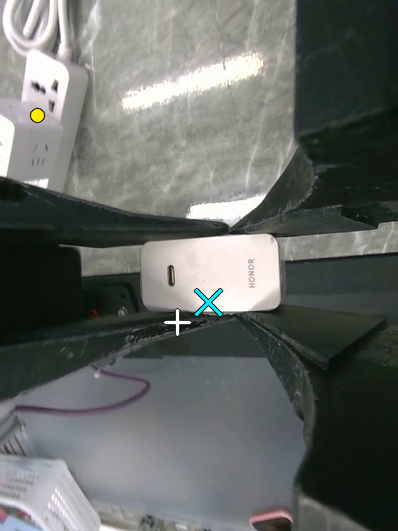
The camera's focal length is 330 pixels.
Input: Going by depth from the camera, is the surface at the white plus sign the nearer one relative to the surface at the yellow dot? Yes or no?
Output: yes
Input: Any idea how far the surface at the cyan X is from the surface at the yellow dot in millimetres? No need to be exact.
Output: 287 mm
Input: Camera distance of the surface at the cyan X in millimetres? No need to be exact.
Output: 124 mm
